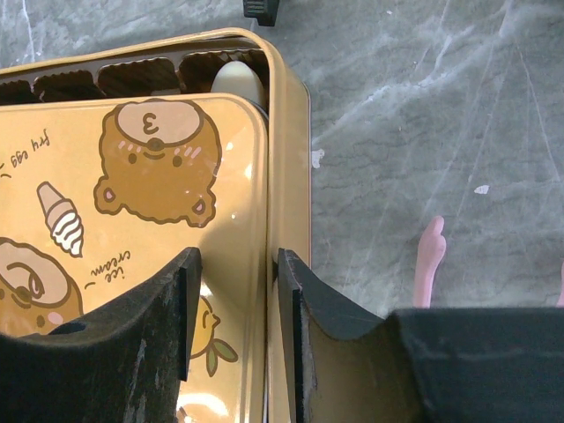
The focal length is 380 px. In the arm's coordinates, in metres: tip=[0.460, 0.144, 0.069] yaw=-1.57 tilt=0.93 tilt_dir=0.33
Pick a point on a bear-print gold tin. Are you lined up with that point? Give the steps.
Bear-print gold tin: pixel (100, 197)
Going straight down, the gripper lands at: (239, 257)
Error right in the image ~ -0.065 m
Error up in the image ~ 0.024 m
Image right, in the arm's axes = (cos(yaw), sin(yaw)) = (cos(-1.57), sin(-1.57)) = (0.001, -1.000)
Image up, in the arm's axes = (-sin(yaw), cos(yaw)) = (1.000, 0.001)
Move = error right * image right + error up * image up = -0.065 * (0.001, -1.000) + 0.024 * (1.000, 0.001) = (0.024, 0.065) m
Goal = tip + move = (0.460, 0.144) + (0.024, 0.065) = (0.484, 0.209) m
Distance to move = sqrt(0.024**2 + 0.065**2) = 0.069 m
Lined up (within 0.02 m)? 0.069 >= 0.02, so no
